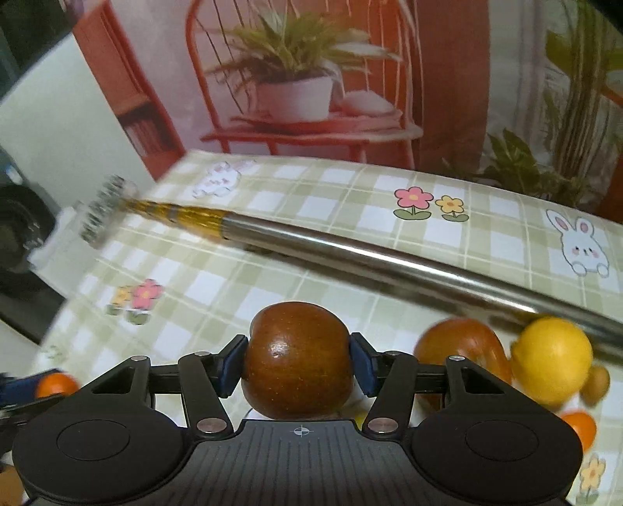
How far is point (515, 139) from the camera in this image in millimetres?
345

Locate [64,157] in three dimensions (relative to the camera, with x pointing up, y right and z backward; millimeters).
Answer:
(498, -1022, -875)

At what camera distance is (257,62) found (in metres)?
0.403

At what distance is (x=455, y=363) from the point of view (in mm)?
81

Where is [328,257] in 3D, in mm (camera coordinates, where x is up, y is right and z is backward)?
(12, 23, -236)

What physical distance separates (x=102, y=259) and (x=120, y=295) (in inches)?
3.94

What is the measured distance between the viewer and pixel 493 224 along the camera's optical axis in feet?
0.778

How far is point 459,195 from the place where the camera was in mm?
270

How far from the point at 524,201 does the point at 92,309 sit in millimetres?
527

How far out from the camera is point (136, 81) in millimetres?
470

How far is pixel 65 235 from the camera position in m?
0.817

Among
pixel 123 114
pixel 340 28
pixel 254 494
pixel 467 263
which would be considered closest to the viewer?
pixel 254 494

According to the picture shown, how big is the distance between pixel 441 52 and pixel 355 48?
0.432 ft

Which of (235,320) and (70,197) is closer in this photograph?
(235,320)

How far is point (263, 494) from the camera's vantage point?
39 mm

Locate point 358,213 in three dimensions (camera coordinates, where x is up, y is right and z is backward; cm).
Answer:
(5.9, 5.9, -28.4)

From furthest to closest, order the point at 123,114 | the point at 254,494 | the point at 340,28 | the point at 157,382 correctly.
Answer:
the point at 123,114 → the point at 340,28 → the point at 157,382 → the point at 254,494

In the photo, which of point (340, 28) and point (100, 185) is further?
point (100, 185)

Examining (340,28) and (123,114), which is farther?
(123,114)

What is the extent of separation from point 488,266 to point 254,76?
473mm

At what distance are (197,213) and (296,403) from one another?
25.9cm

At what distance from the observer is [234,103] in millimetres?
493

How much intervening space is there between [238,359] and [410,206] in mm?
236
